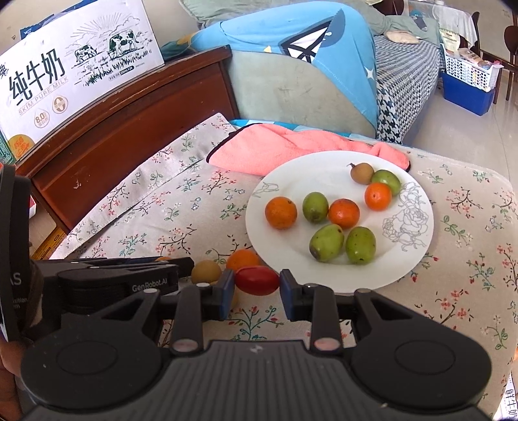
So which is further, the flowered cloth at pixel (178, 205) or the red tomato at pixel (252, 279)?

flowered cloth

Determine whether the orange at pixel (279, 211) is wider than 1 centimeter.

Yes

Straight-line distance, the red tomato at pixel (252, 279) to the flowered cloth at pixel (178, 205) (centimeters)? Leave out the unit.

22.9

